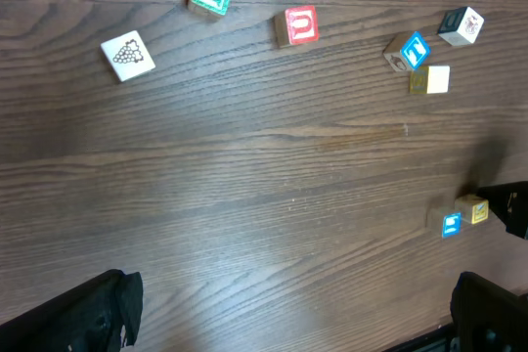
Input: State whether the fingertips appear to the right or left of the yellow cube at (470,204) in the image. Answer in JSON.
Output: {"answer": "left"}
Input: vertically in the picture, does the yellow cube at (470,204) go down or up to reach the white cube at (462,24)? Answer in JSON.
Output: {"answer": "up"}
Input: Quick one: left or right to line the gripper up with the white cube at (462,24)? Answer in JSON.
Output: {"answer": "right"}
Input: Would the gripper fingertips overshoot the white cube at (462,24) given a forward move of 15 cm? Answer in JSON.
Output: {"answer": false}
